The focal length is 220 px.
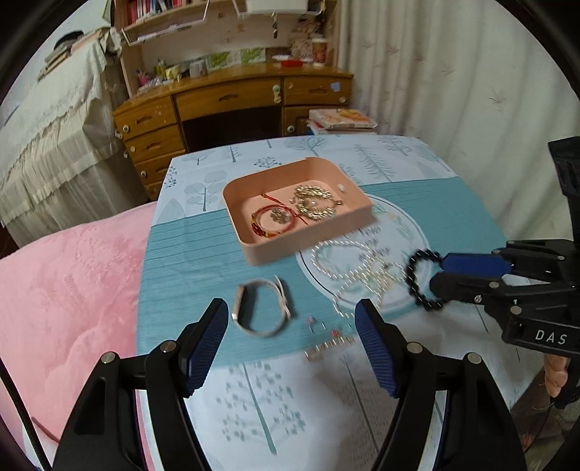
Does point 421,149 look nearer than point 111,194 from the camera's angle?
Yes

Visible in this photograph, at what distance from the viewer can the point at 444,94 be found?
0.416 metres

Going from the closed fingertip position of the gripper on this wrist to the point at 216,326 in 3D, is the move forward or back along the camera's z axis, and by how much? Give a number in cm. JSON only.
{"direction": "back", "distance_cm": 3.1}

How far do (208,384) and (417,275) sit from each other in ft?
0.942

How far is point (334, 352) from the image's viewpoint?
0.698 ft

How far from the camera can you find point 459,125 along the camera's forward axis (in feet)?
1.319

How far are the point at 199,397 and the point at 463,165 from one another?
720 mm

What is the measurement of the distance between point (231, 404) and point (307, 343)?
0.345 feet

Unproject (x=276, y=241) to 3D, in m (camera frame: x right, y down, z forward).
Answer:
(-0.013, -0.005, 0.250)

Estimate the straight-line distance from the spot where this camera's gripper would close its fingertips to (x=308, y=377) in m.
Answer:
0.121

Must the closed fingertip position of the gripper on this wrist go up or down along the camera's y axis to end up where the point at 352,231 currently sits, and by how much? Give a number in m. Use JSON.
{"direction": "up", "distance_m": 0.055}

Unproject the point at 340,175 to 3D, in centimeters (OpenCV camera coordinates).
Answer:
(7.8, -10.5, 31.8)

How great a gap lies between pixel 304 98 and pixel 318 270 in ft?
3.087

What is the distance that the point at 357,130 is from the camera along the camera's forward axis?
0.792 m

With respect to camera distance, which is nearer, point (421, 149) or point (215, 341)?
point (215, 341)

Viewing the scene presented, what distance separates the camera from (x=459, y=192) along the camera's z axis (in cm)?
37.4

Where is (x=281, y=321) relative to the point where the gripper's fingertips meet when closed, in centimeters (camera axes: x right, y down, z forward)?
(-0.8, 4.4, 9.1)

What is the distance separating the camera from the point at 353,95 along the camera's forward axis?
0.910m

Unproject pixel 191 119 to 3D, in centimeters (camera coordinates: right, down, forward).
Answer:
(-45.4, -59.1, 84.5)

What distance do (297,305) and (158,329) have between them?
17.3 centimetres

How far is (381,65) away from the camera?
63.7 cm

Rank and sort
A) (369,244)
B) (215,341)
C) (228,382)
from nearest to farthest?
(215,341) → (228,382) → (369,244)

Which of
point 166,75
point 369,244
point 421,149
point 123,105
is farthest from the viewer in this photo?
point 166,75

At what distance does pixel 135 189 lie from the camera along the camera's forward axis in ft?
3.533

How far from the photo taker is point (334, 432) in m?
0.161

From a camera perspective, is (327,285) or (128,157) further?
(128,157)

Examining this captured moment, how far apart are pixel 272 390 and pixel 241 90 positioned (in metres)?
1.044
